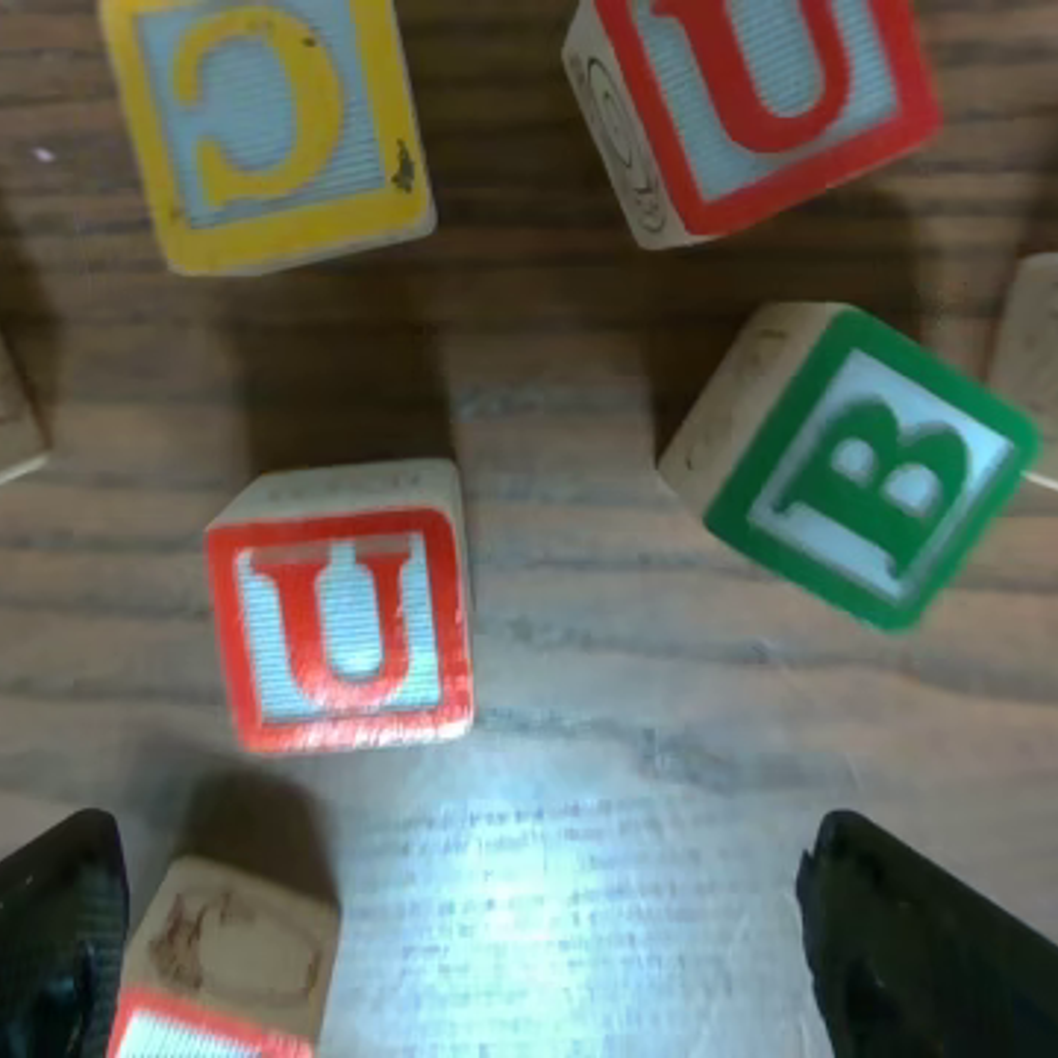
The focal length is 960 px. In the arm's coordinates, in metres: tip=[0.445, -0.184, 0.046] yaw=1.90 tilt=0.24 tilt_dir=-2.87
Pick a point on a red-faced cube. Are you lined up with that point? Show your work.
Red-faced cube: at (753, 98)
Spot straight below the gripper: (447, 757)
Error right in the image ≈ 0.032 m
Error up in the image ≈ 0.077 m
Image right, in the arm's axes = (cos(yaw), sin(yaw)) = (cos(1.90), sin(1.90)) = (-0.323, 0.946)
Image up, in the arm's axes = (-sin(yaw), cos(yaw)) = (-0.946, -0.323)
Move = error right × image right + error up × image up = 0.032 × (-0.323, 0.946) + 0.077 × (-0.946, -0.323) = (-0.083, 0.005) m
Target = tip + move = (0.445, -0.184) + (-0.083, 0.005) = (0.362, -0.179) m
Distance to move = √((-0.083)² + 0.005²) = 0.083 m
Lined up (within 0.02 m)? 0.083 ≥ 0.02, so no
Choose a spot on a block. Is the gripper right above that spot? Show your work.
Block: at (844, 459)
Spot straight below the gripper: (447, 757)
Error right in the image ≈ 0.045 m
Error up in the image ≈ 0.039 m
Image right, in the arm's axes = (cos(yaw), sin(yaw)) = (cos(1.90), sin(1.90)) = (-0.323, 0.946)
Image up, in the arm's axes = (-sin(yaw), cos(yaw)) = (-0.946, -0.323)
Move = error right × image right + error up × image up = 0.045 × (-0.323, 0.946) + 0.039 × (-0.946, -0.323) = (-0.051, 0.030) m
Target = tip + move = (0.445, -0.184) + (-0.051, 0.030) = (0.394, -0.154) m
Distance to move = √((-0.051)² + 0.030²) = 0.059 m
Lined up (within 0.02 m)? 0.059 ≥ 0.02, so no
